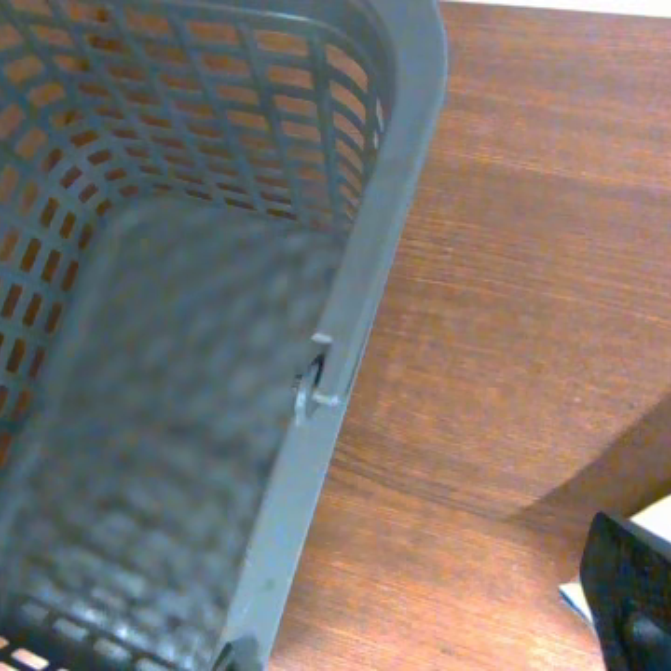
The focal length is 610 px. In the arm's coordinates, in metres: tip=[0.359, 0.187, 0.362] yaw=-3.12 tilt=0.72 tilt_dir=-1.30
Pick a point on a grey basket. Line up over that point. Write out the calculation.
Grey basket: at (56, 198)
Spot straight below the gripper: (392, 500)
Offset right in the image ≈ -0.238 m
Offset up in the image ≈ 0.218 m
Image right, in the arm's axes = (cos(yaw), sin(yaw)) = (cos(-3.12), sin(-3.12)) = (-1.000, -0.022)
Image up, in the arm's axes = (-sin(yaw), cos(yaw)) = (0.022, -1.000)
Move = offset right * image right + offset up * image up = -0.238 * (-1.000, -0.022) + 0.218 * (0.022, -1.000) = (0.243, -0.213) m
Goal = tip + move = (0.359, 0.187) + (0.243, -0.213) = (0.602, -0.026) m
Distance to move = sqrt(0.243^2 + (-0.213)^2) = 0.323 m
Lined up before the move (within 0.02 m)? 0.323 >= 0.02, so no
